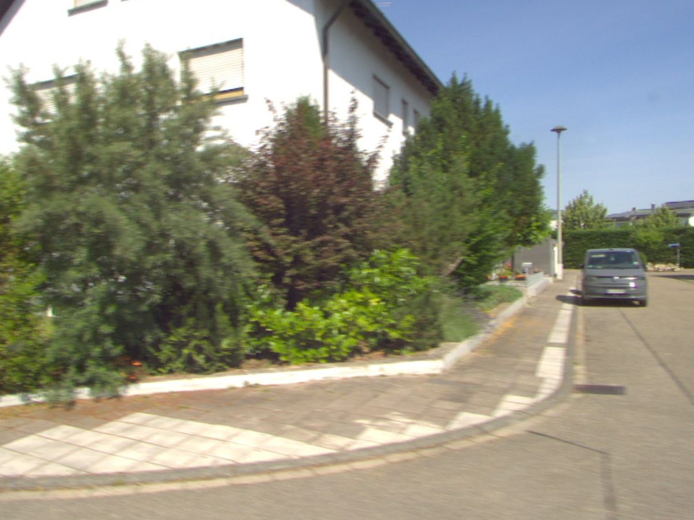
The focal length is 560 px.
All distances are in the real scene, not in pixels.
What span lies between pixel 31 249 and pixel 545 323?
11638mm

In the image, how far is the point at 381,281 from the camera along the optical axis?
7707 mm

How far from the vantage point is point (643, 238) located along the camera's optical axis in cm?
5802

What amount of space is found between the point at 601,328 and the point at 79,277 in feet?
38.4

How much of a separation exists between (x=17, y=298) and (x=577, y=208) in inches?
3012

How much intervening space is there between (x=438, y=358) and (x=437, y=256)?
1994 mm

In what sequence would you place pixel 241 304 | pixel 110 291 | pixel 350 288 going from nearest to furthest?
1. pixel 110 291
2. pixel 241 304
3. pixel 350 288

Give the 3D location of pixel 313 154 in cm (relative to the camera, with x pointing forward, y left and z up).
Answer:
(792, 49, 144)

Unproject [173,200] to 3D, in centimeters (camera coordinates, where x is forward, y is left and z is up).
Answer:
(577, 184, 60)

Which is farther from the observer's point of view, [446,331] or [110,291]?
[446,331]

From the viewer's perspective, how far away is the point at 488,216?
11.5 m

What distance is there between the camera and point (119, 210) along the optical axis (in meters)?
4.83

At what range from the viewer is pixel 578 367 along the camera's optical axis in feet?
27.7

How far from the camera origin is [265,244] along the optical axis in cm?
665

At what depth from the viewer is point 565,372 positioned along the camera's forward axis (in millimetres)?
7791

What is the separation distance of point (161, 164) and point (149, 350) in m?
2.08

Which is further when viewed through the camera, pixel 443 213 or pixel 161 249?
pixel 443 213

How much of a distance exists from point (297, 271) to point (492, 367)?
9.86 feet

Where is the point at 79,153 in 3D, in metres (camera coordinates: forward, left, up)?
(5.23, 2.61, 1.00)

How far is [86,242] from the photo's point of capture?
524 cm

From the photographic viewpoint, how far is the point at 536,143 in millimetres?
13088

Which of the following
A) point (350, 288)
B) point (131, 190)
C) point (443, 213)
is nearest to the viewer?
point (131, 190)

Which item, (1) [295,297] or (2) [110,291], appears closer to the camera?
(2) [110,291]
